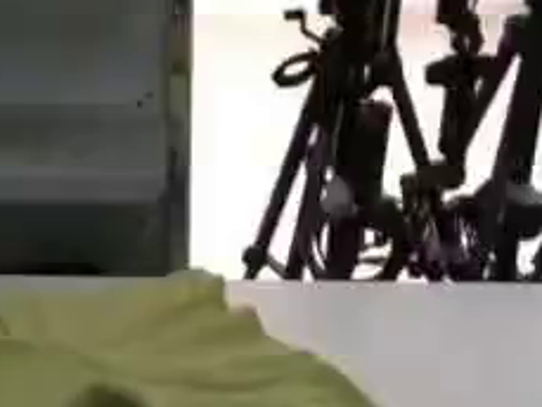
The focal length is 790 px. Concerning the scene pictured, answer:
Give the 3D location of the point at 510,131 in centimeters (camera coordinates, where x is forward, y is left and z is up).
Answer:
(116.6, -32.5, 9.7)

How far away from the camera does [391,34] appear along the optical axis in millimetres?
970

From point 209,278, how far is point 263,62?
3.221ft

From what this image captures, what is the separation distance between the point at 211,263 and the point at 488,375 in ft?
3.588

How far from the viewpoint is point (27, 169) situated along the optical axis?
98.6cm

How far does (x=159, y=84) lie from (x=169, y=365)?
0.961 m

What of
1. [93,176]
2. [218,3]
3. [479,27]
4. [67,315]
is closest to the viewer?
[67,315]

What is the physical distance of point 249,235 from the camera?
4.788 ft

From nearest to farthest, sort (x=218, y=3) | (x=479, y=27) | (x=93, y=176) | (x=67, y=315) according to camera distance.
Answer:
(x=67, y=315) → (x=93, y=176) → (x=479, y=27) → (x=218, y=3)

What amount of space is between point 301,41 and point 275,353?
1.091 meters

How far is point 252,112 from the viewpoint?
1433mm

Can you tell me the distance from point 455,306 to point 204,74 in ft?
3.345

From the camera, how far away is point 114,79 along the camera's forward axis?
4.275 ft

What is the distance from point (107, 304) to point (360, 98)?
64.5 cm

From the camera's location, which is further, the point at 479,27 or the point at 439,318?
the point at 479,27

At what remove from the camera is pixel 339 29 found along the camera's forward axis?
1132 millimetres

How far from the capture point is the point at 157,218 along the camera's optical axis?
1347 millimetres

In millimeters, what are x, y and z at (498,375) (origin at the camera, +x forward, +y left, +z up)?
(416, -114, -88)

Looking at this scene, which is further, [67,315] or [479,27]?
[479,27]

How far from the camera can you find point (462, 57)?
3.613 ft

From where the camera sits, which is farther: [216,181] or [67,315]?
[216,181]

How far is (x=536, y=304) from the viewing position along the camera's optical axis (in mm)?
507

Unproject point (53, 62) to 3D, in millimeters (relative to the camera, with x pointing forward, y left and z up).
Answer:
(1282, 362, 233)
